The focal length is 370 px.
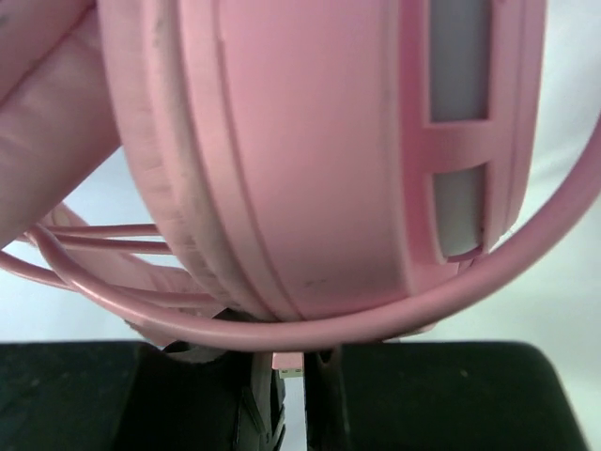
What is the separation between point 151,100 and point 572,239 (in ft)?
0.701

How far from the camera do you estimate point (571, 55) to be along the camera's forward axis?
167 mm

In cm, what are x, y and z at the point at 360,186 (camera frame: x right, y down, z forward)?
(0.9, -0.7, 6.1)

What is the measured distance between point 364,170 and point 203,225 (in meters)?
0.029

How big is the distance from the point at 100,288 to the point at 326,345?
5.1cm

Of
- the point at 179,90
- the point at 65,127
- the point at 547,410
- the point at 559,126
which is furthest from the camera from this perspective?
the point at 559,126

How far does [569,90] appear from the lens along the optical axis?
0.173 metres

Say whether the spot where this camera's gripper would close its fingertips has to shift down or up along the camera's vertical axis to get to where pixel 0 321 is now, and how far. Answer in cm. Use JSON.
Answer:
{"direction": "down", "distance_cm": 14.2}

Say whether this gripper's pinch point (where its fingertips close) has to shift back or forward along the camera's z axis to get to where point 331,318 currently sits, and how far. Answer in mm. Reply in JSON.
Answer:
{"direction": "back", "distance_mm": 79}

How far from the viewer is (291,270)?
0.067 m

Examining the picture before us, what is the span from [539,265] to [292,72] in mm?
228

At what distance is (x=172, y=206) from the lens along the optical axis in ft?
0.216

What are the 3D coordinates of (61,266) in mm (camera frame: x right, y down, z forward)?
(-57, 9, 87)

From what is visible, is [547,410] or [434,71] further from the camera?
[434,71]

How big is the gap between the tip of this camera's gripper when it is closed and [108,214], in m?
0.741

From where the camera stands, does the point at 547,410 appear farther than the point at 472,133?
No

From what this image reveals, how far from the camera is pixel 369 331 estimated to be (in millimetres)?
67

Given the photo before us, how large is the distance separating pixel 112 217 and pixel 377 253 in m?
0.816

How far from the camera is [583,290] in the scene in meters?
0.192

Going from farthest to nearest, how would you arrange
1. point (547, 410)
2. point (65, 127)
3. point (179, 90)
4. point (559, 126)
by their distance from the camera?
point (559, 126) > point (65, 127) > point (179, 90) > point (547, 410)

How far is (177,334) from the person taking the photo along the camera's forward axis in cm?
7.4

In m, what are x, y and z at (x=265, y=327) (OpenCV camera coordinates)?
(-0.007, 0.019, 0.070)

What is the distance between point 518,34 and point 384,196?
36mm

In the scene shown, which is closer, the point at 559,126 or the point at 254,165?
the point at 254,165

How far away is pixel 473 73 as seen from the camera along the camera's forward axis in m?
0.063

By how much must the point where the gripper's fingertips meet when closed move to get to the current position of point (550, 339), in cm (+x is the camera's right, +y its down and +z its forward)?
(16.0, 5.0, 7.9)

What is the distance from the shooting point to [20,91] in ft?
0.247
